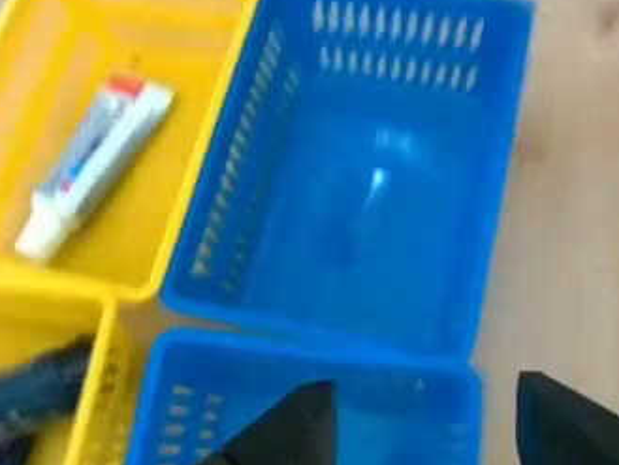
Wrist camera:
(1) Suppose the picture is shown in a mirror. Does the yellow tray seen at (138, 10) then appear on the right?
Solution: yes
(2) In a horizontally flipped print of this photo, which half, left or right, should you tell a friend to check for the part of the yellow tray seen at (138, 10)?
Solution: right
